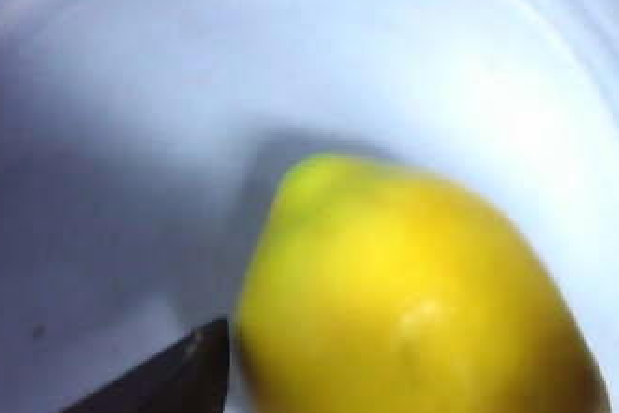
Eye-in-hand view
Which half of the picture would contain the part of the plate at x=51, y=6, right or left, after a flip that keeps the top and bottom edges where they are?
right
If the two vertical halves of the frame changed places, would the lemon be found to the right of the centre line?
no
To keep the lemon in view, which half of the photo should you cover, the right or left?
left
